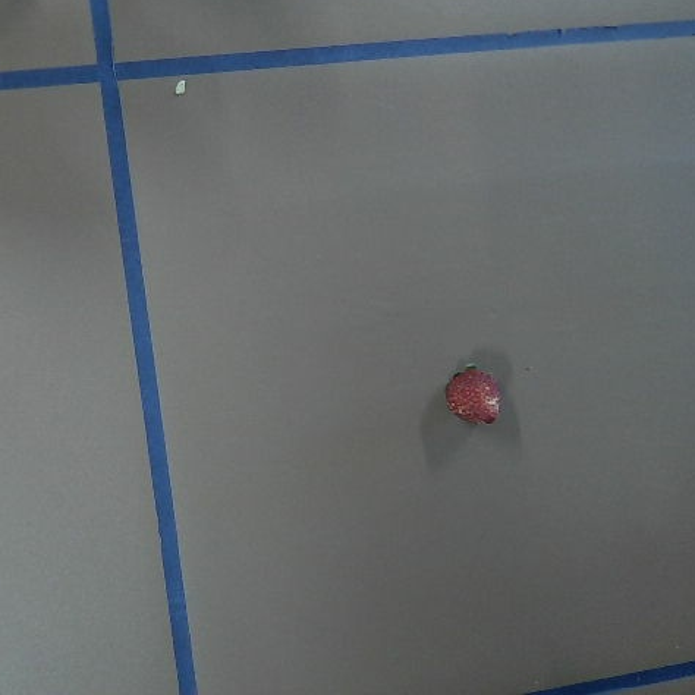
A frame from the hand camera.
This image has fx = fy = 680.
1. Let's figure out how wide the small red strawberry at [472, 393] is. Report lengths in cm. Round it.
Probably around 3 cm.
